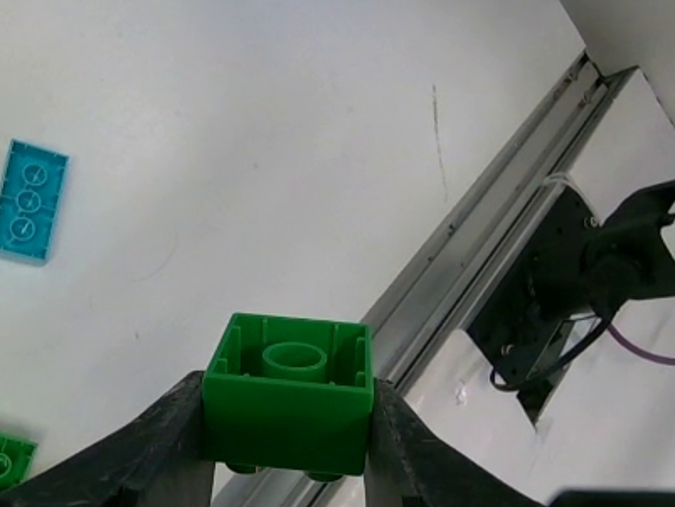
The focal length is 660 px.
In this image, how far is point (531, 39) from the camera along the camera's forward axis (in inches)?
26.10

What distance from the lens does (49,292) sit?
382 mm

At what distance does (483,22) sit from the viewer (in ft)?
2.066

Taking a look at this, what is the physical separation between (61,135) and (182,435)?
343mm

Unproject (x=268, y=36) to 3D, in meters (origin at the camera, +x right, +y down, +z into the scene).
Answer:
(-0.051, -0.157, 0.498)

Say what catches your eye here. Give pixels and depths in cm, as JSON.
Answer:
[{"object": "green lego brick", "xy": [288, 396], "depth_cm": 13.1}, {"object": "metal rail", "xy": [483, 211], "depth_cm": 61.0}]

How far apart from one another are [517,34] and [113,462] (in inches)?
25.33

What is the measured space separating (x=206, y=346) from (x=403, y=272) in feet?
0.584

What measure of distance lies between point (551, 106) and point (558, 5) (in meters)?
0.102

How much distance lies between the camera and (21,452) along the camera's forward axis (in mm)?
341

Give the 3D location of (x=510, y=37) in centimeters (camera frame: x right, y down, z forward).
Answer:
(16.3, -20.1, 64.7)

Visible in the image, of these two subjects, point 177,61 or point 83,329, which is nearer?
point 83,329

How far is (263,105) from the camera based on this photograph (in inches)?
19.08

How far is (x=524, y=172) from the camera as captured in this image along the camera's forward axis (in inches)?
25.65

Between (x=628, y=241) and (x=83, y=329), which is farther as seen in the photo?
(x=628, y=241)

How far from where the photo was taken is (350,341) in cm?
15.5

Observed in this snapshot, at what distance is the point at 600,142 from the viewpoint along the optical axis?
0.684 metres

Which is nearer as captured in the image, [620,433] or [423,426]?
[423,426]
